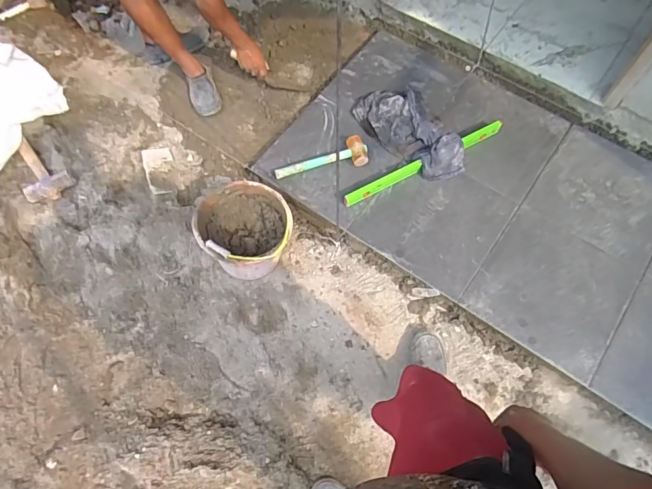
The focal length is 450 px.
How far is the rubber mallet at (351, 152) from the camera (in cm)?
153.7
